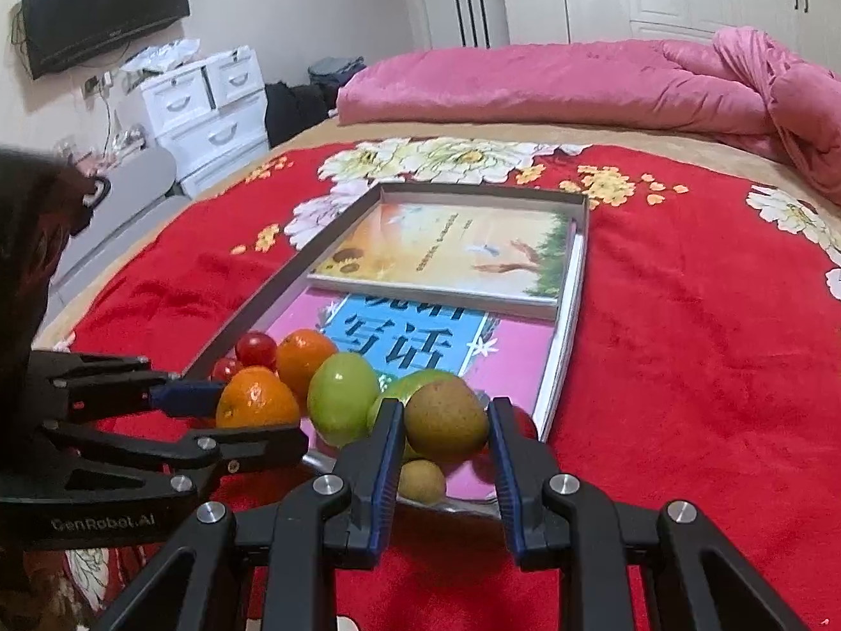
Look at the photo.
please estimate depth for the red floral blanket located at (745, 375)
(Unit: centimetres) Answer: 19.1
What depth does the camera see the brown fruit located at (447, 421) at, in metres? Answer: 0.108
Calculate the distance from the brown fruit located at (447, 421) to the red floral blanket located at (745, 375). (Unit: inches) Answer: 8.0
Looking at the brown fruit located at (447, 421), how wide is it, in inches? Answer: 0.9
